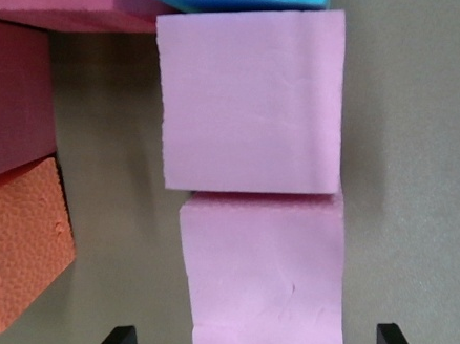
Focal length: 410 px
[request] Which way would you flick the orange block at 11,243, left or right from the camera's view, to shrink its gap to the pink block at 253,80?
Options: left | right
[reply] right
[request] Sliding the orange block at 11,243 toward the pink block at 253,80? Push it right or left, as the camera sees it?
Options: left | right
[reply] right
